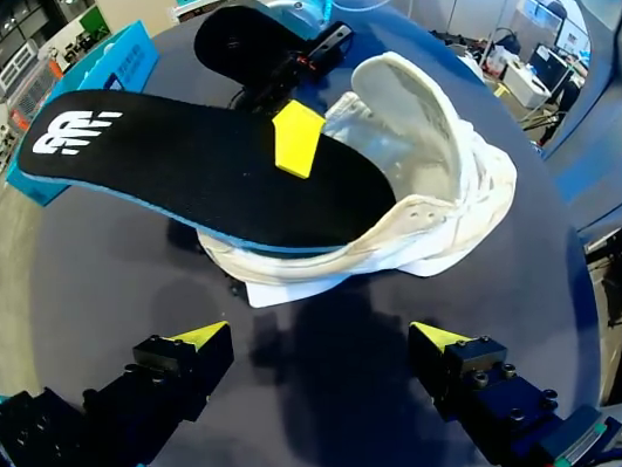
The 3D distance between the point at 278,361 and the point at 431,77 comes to 436 millimeters.
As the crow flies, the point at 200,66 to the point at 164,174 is 439 millimeters.
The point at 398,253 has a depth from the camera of 150 millimeters.
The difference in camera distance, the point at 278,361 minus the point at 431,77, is -114 millimeters.
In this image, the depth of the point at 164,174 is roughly 90 millimeters.
